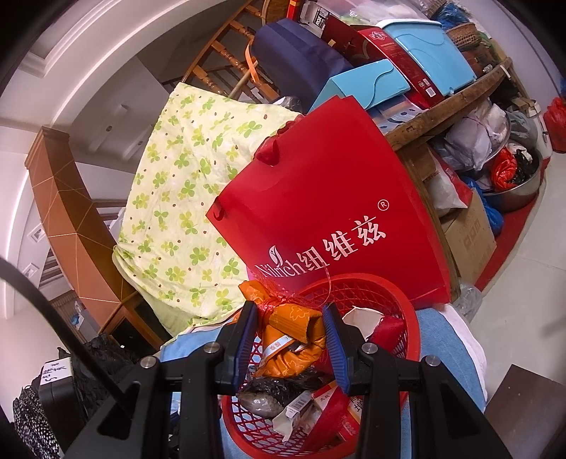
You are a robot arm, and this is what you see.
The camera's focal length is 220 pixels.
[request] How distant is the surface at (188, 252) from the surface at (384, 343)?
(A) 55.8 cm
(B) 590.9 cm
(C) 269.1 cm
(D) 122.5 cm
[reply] (D)
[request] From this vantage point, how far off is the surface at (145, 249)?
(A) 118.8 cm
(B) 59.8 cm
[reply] (A)
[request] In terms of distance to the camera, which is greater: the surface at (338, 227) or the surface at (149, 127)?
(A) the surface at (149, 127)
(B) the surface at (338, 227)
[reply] (A)
